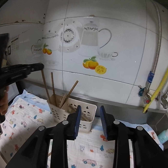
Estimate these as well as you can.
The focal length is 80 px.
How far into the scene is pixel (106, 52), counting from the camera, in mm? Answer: 277 mm.
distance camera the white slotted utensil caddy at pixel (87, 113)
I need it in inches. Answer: 12.8 in.
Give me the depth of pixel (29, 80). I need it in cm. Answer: 49.0 cm.
